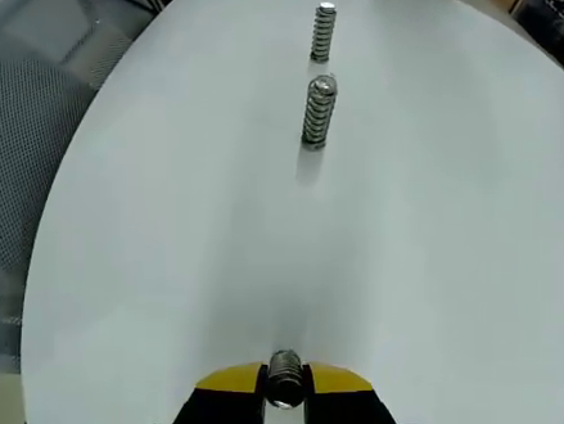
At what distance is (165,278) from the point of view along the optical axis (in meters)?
0.148

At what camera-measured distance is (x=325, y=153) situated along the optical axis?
17.9cm

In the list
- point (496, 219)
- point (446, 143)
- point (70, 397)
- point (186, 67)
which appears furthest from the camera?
point (186, 67)

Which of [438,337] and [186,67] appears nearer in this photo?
[438,337]

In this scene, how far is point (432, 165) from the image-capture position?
0.589 feet

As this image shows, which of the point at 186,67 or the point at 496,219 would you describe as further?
the point at 186,67

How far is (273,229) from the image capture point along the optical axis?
0.160m

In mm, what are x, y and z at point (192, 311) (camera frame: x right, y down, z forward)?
(-52, 56, 142)

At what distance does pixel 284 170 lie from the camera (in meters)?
0.174

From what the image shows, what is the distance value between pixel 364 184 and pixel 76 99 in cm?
30.1

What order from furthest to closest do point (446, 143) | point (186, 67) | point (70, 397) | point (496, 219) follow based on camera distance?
point (186, 67), point (446, 143), point (496, 219), point (70, 397)

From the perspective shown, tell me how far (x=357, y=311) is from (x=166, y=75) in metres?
0.245

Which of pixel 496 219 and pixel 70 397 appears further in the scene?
pixel 496 219

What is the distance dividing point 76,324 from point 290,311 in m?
0.148

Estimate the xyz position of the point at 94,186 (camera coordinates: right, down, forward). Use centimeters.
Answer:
(-14.1, -2.4, 17.1)

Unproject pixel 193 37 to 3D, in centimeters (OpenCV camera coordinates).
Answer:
(-9.0, -18.6, 23.3)

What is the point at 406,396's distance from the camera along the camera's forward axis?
0.124 meters

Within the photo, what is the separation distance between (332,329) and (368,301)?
2.7 centimetres

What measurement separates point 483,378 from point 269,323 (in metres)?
0.160

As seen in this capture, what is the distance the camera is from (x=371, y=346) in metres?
0.136

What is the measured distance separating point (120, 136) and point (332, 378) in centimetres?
21.8

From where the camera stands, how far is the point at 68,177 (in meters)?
0.175

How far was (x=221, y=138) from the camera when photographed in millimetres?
183
